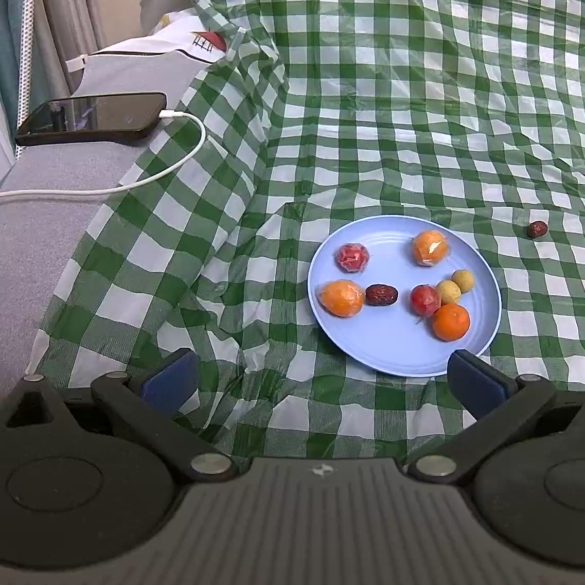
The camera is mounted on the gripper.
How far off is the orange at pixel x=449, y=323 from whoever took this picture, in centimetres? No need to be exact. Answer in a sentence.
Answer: From the lens, the orange at pixel x=449, y=323 is about 35 cm away.
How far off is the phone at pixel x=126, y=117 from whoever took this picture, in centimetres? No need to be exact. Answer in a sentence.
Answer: From the lens, the phone at pixel x=126, y=117 is about 31 cm away.
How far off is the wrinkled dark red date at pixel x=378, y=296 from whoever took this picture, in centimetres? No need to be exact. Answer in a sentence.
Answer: From the lens, the wrinkled dark red date at pixel x=378, y=296 is about 37 cm away.
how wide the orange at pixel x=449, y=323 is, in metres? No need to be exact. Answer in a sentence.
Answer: The physical width of the orange at pixel x=449, y=323 comes out to 0.04 m.
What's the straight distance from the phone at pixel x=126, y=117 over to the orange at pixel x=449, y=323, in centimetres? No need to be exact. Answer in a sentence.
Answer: As the crow flies, the phone at pixel x=126, y=117 to the orange at pixel x=449, y=323 is 37 cm.
